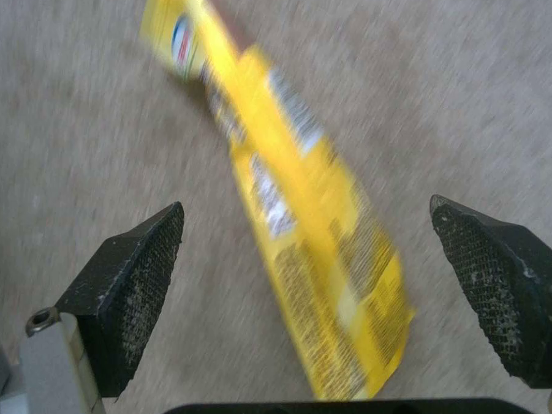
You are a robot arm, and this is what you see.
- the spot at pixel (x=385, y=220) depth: 7.8 in
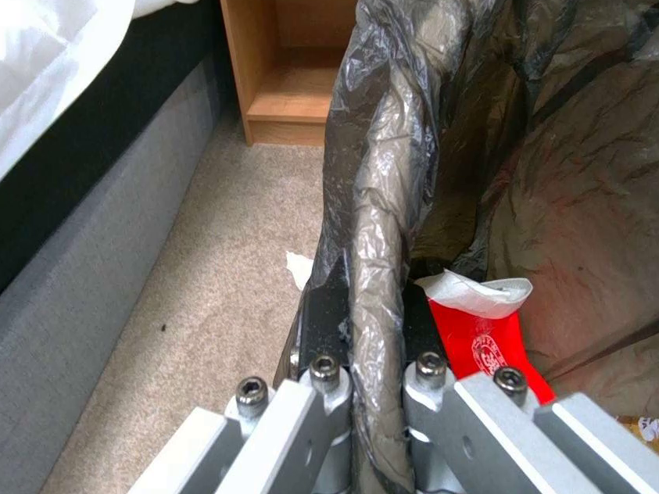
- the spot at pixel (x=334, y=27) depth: 44.8 in
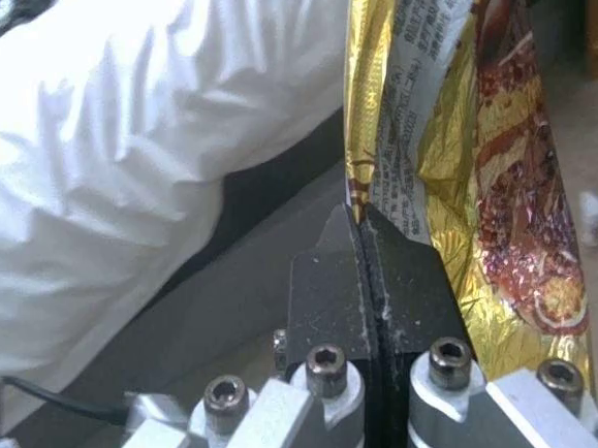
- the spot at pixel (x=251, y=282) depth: 40.3 in
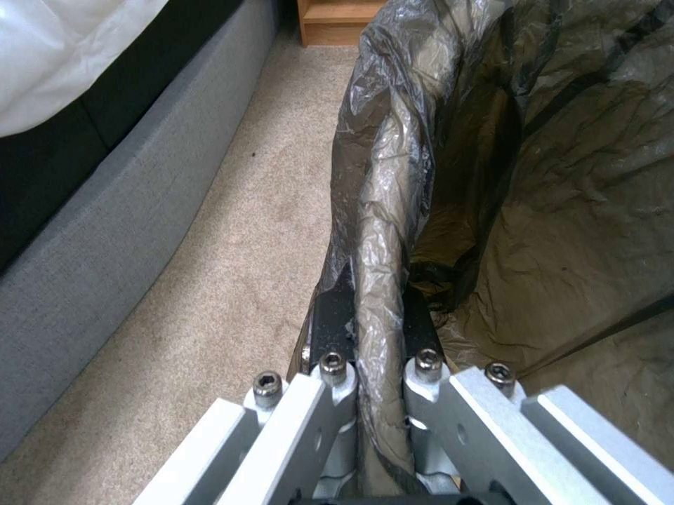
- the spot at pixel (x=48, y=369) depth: 21.9 in
